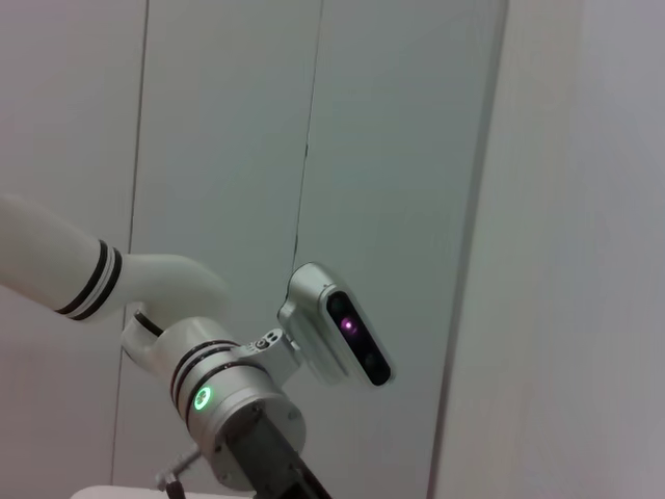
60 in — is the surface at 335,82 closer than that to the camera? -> yep
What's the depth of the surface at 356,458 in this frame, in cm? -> Close to 133.3 cm.
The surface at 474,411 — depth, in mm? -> That's 1092 mm.
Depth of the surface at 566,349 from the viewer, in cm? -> It's 78.4 cm away.
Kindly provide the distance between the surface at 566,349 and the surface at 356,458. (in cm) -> They're about 67.9 cm apart.
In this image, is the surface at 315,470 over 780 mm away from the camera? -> yep
